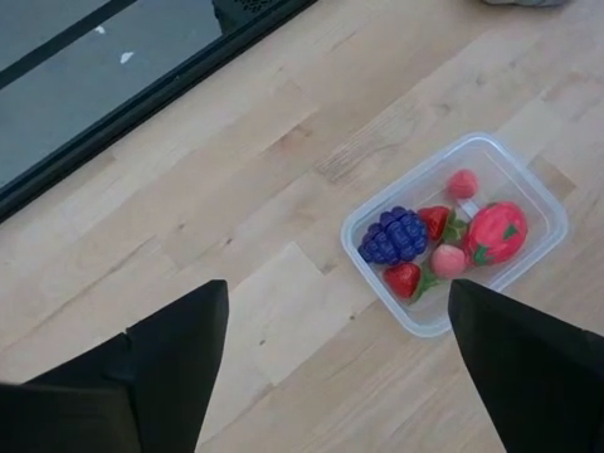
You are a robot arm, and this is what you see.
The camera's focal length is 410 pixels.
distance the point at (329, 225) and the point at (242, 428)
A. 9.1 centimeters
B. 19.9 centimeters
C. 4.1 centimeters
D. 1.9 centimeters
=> B
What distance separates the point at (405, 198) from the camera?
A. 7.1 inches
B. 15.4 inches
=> B
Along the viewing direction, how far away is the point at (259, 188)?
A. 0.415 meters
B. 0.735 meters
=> A
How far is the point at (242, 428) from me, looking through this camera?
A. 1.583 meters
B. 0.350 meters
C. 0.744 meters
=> B
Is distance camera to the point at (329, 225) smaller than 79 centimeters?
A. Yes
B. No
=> A
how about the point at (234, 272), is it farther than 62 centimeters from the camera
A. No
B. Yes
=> A
